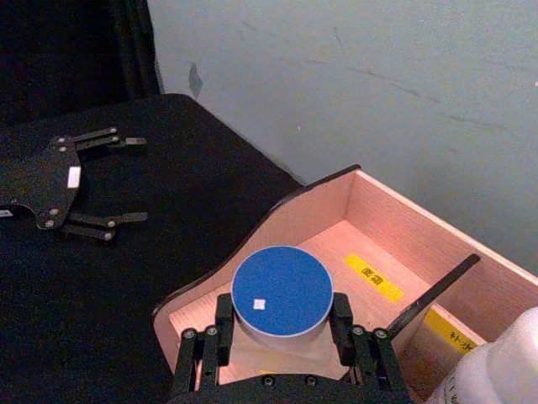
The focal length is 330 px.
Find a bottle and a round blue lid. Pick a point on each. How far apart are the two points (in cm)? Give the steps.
Bottle: at (498, 374), depth ~ 11.3 cm
Round blue lid: at (281, 285), depth ~ 15.1 cm
Offset across the image ~ 7.6 cm
Depth offset = 15.1 - 11.3 = 3.8 cm
Distance = sqrt(offset across the image**2 + depth offset**2) = sqrt(7.6**2 + 3.8**2) = 8.5 cm
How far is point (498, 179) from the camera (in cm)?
26.3
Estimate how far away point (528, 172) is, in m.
0.24
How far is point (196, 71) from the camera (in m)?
0.67
